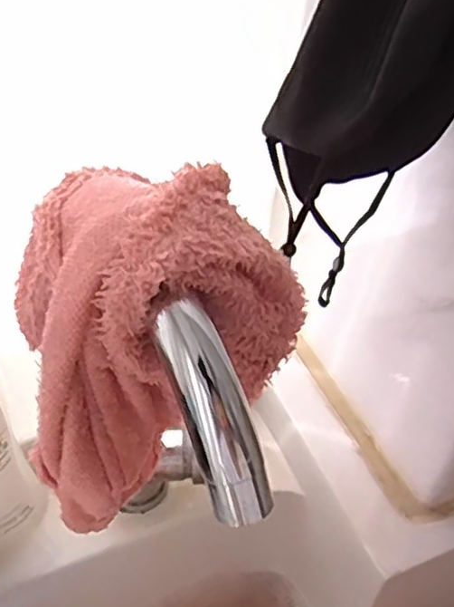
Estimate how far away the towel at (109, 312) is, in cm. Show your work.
Edges: (102, 167), (102, 530)
Physical span ≈ 14.8 cm
Span in the image = 530 − 167 = 363 px
Focal length ≈ 650 px
Depth = focal length × physical span ÷ span in the image = 650 × 14.8 ÷ 363 = 26.5 cm
